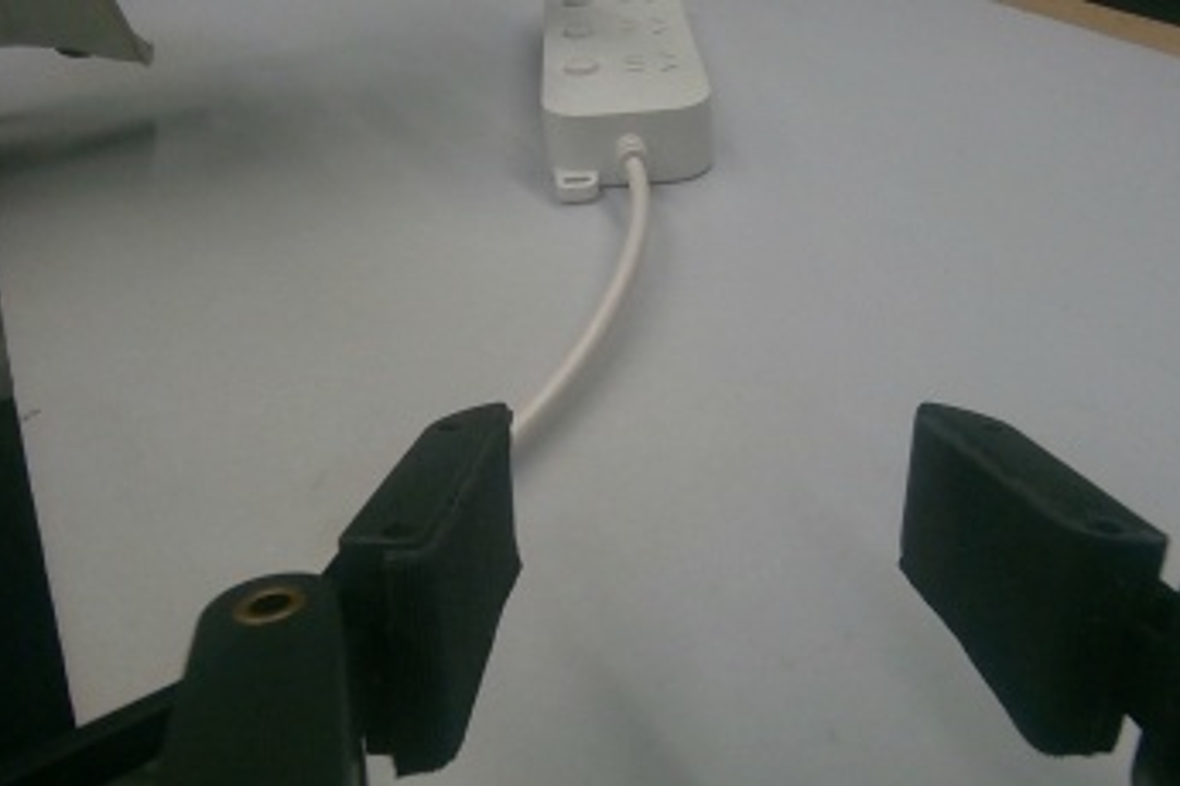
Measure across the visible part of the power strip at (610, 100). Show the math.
Actual size ≈ 6.5 cm
Edge pixels: (542, 100), (709, 100)
Size in the image = 709 - 542 = 167 px
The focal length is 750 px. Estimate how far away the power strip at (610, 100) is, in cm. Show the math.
Distance = focal length × actual size / size in the image = 750 × 6.5 / 167 = 29.2 cm
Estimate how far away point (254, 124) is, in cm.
35.4
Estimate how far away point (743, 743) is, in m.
0.150
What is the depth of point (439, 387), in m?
0.224
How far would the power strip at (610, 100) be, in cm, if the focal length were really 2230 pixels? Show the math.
Distance = focal length × actual size / size in the image = 2230 × 6.5 / 167 = 86.8 cm
